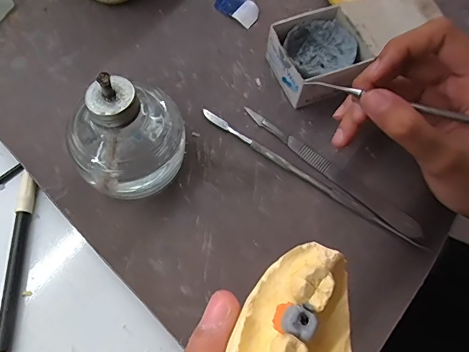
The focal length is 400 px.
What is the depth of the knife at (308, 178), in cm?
27.4
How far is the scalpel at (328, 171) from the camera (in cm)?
27.5
